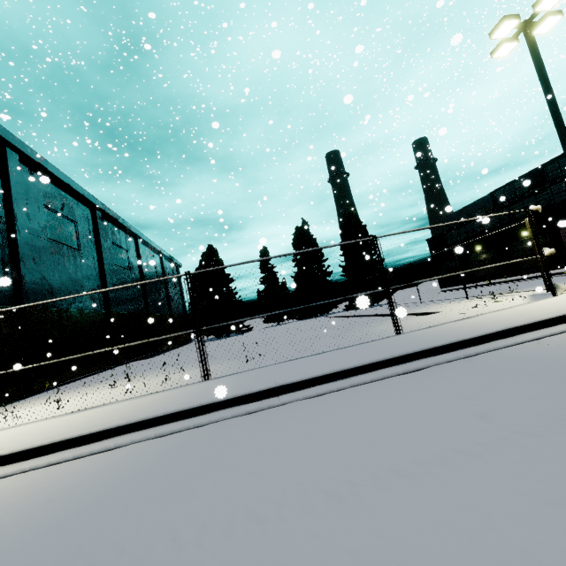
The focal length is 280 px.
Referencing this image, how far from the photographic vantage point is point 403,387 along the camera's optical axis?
15.0 feet

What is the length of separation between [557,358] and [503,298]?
8720 mm

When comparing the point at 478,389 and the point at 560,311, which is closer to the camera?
the point at 478,389

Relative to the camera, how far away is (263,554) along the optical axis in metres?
1.95

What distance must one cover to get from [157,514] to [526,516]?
2.93m

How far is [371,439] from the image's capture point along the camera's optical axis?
10.3ft

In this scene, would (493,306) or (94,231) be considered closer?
(493,306)

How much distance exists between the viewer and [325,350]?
830cm

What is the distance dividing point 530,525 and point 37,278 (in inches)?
962

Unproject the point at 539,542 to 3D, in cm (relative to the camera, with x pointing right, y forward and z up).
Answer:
(145, 161, -147)

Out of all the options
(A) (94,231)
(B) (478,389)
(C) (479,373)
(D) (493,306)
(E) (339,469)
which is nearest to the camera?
(E) (339,469)

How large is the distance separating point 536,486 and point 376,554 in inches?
50.4

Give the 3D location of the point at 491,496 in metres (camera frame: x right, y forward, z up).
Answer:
(1.47, 2.00, -1.51)

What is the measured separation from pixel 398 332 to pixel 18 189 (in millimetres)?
23294

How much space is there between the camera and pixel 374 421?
3613 millimetres

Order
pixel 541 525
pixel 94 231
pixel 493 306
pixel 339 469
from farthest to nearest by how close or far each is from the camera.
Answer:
pixel 94 231 > pixel 493 306 > pixel 339 469 > pixel 541 525

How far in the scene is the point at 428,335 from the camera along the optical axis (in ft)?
23.3

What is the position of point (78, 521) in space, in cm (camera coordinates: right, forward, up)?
(-203, 280, -236)

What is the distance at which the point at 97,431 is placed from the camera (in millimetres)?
4992

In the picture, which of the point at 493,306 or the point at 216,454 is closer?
the point at 216,454

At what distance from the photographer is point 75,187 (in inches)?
928

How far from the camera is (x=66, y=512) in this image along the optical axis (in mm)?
3014

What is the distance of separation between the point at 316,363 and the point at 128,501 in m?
4.40
